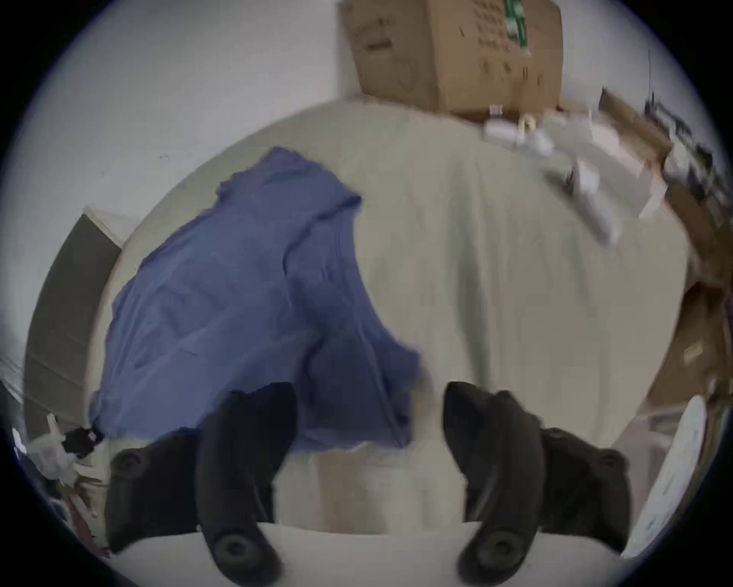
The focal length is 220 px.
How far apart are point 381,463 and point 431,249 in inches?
6.76

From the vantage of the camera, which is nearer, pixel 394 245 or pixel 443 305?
pixel 443 305

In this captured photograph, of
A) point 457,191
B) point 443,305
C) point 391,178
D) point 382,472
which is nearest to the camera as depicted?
point 382,472

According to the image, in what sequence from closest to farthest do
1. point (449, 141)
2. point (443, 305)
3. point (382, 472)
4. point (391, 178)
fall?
point (382, 472), point (443, 305), point (391, 178), point (449, 141)

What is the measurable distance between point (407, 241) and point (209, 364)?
9.00 inches

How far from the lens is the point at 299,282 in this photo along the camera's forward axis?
0.637 feet

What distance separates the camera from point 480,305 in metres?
0.149

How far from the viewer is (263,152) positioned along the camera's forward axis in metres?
0.432

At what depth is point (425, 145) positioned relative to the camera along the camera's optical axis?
28.7 centimetres

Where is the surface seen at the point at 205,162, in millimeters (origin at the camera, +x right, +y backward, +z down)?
(-695, -651, -566)

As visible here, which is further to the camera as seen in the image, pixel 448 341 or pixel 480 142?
pixel 480 142

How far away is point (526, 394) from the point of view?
110 millimetres

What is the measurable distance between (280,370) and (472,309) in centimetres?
15.3

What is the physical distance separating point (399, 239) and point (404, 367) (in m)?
0.115

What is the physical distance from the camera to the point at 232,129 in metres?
0.629

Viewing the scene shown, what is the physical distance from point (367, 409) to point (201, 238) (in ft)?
1.202

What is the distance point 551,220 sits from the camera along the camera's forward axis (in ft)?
0.575

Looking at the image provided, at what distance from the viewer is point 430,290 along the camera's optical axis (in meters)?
0.165

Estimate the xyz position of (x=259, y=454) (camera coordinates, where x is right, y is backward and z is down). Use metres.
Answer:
(-0.042, -0.063, 0.063)

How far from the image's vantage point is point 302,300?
184mm

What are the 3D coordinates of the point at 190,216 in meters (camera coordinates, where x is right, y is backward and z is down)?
(-0.394, -0.362, -0.173)

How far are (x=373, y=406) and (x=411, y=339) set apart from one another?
0.053 meters

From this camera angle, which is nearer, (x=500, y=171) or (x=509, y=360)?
(x=509, y=360)
